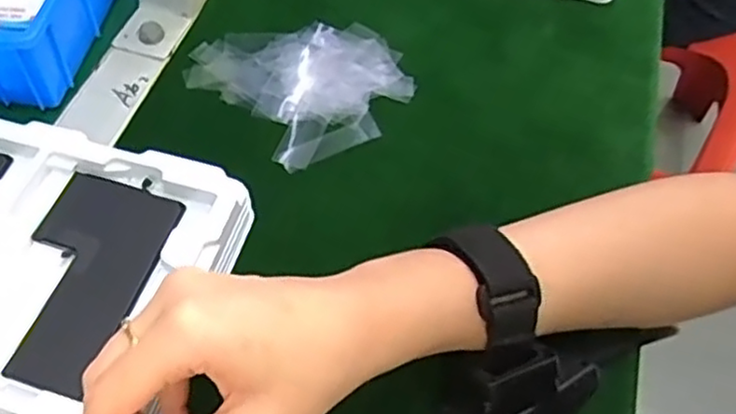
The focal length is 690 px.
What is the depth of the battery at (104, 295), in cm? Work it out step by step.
Endpoints: (128, 185), (24, 383)
Physical size: about 10.6 cm
Size in pixels = sqrt((128 - 24)^2 + (383 - 185)^2) = 224 px
Distance = focal length * physical size / size in pixels = 690 * 10.6 / 224 = 32.7 cm
